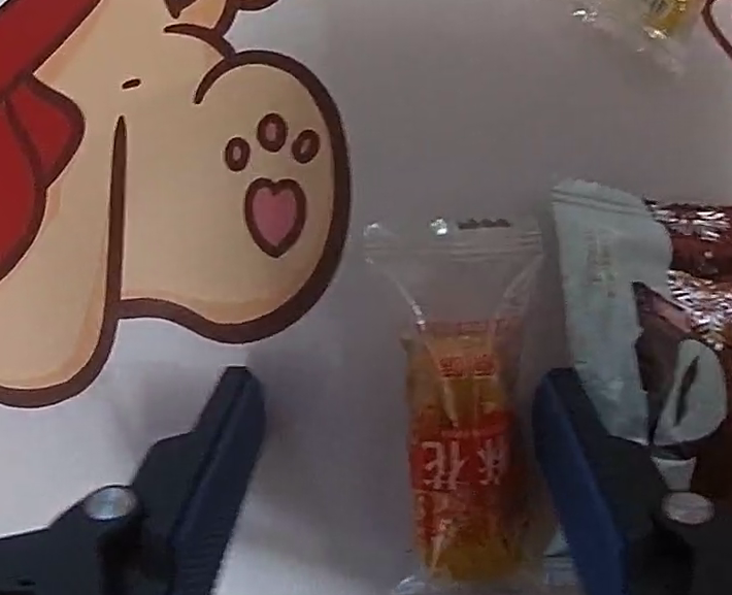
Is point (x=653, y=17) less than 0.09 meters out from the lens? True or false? false
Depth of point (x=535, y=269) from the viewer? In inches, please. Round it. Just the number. 5
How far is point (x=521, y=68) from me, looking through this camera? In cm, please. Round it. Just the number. 14
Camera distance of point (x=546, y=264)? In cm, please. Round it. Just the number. 13
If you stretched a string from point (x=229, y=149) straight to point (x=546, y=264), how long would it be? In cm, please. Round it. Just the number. 7
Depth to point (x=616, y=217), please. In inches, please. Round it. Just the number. 5
